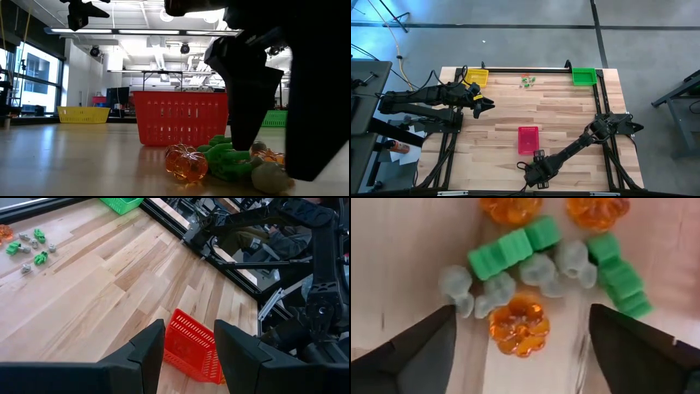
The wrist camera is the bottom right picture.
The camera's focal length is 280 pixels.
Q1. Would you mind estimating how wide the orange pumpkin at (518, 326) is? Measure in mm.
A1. approximately 22 mm

